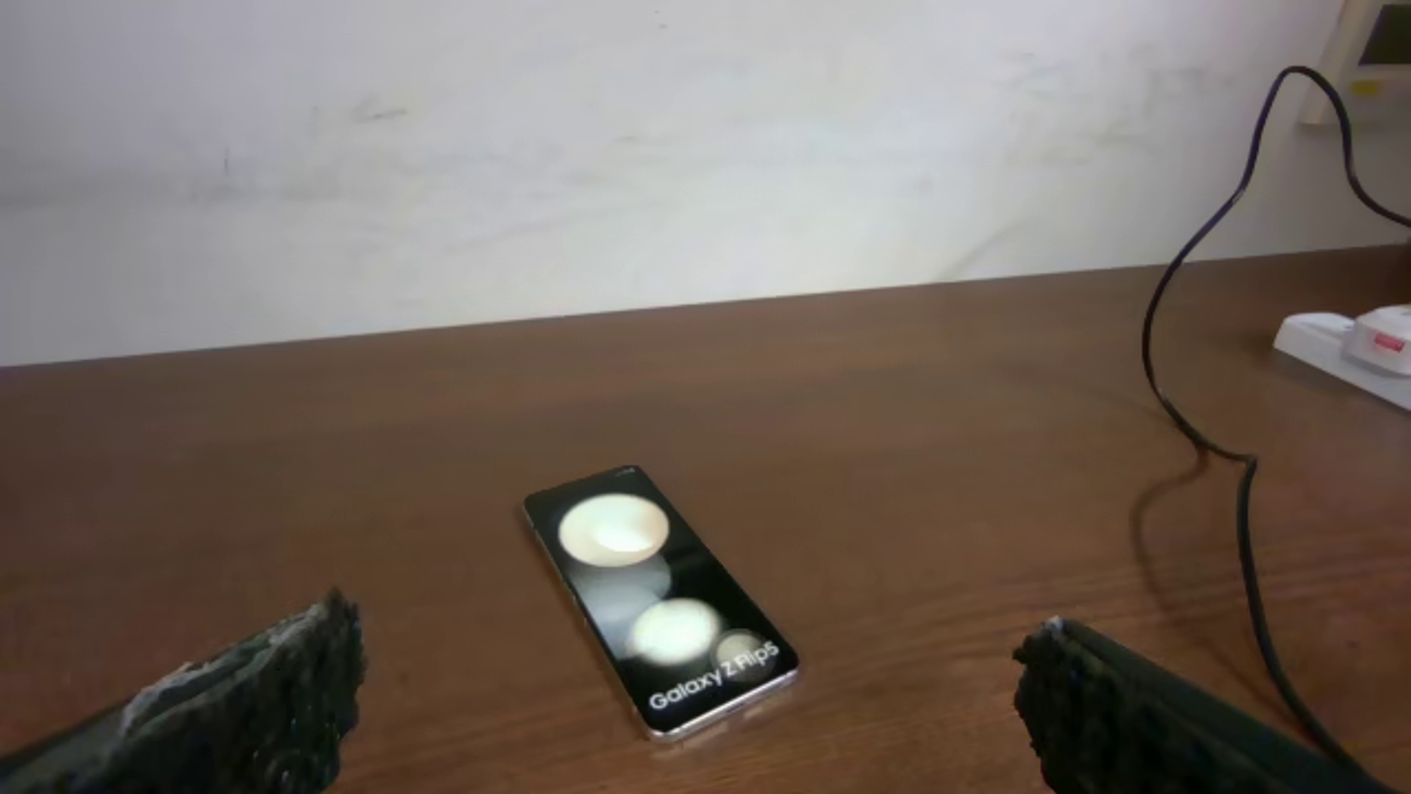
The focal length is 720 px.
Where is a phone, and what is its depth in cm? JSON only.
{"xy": [702, 658], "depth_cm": 30.0}
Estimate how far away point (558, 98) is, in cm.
53.3
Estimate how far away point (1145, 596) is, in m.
0.34
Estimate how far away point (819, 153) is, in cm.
60.7
